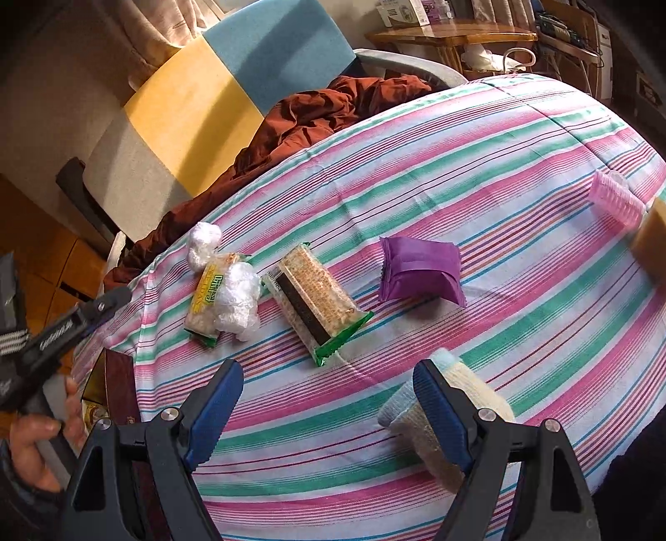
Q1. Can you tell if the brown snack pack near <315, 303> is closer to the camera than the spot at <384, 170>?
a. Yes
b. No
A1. a.

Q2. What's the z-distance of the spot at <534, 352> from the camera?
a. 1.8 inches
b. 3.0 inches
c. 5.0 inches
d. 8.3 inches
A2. c.

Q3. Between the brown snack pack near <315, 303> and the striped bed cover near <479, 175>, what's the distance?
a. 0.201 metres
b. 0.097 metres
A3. a.

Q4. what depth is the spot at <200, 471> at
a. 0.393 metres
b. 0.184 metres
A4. b.

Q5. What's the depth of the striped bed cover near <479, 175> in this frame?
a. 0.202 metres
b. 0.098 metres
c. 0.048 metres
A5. a.

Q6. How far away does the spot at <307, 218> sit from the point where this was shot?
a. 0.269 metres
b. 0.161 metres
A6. a.

